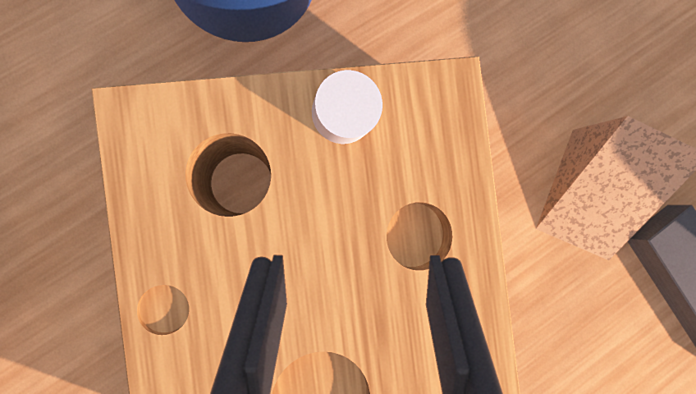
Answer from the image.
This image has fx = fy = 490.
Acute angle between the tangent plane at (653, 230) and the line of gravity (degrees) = 2
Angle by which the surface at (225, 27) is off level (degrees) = 88
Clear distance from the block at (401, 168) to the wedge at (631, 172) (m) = 0.054
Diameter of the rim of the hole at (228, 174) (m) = 0.030
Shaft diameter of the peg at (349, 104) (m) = 0.023
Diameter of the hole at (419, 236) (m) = 0.026
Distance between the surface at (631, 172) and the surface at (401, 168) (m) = 0.135
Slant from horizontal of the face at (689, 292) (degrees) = 1
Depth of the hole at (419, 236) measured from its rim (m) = 0.011
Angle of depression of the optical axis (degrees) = 81
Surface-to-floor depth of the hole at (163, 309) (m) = 0.004
